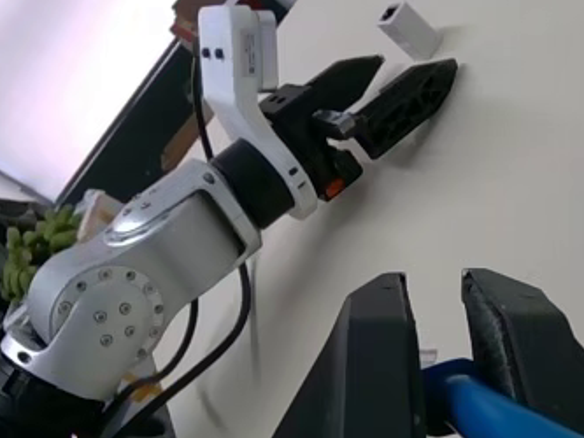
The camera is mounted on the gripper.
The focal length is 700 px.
The range from the camera to the spot at 134,258 is 329mm.
As the crow flies, the spot at 60,260 to the spot at 218,274 is 74mm.
The distance from the camera to the spot at 495,218 is 282mm.
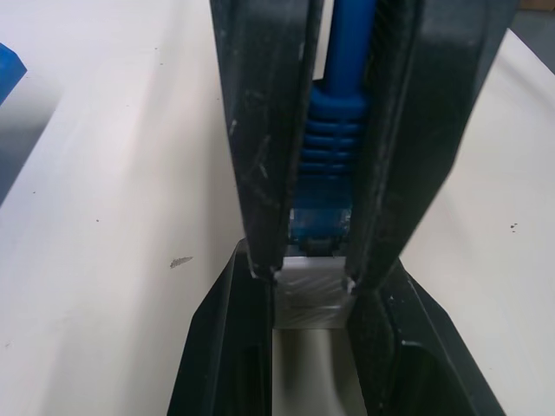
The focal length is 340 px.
The range from the camera to the spot at 368,284 is 61mm.
As the crow flies, the spot at 153,217 to the spot at 378,293 is 87mm.
The distance from the camera to the spot at 156,185 is 134mm.
